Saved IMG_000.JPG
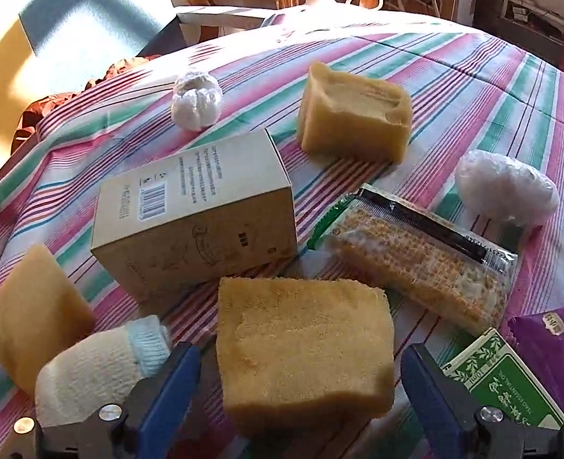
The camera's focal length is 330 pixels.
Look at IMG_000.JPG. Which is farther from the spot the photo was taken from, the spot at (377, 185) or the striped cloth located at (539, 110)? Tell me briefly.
Farther: the striped cloth located at (539, 110)
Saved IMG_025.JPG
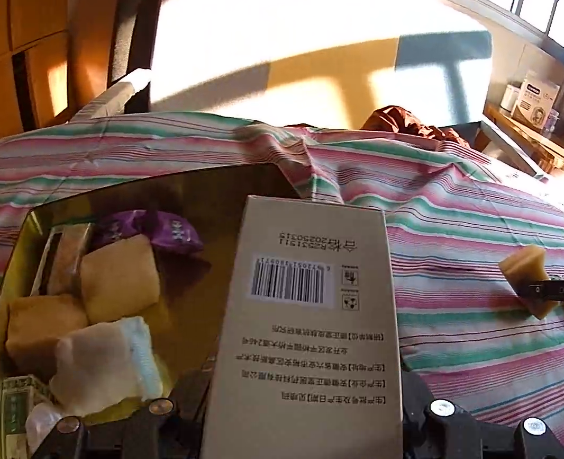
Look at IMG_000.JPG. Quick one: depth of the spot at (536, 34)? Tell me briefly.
Estimated at 141.2 cm.
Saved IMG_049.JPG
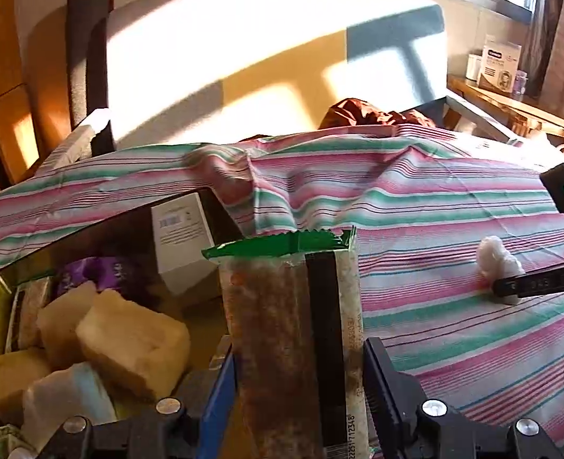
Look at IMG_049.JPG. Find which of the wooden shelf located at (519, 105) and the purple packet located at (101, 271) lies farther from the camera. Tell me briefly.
I think the wooden shelf.
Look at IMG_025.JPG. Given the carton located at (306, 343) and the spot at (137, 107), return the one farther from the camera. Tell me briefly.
That would be the spot at (137, 107).
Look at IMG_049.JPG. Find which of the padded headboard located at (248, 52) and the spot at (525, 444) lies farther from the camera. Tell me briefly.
My answer is the padded headboard located at (248, 52).
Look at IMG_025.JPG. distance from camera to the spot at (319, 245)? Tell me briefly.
Close to 10.0 cm.
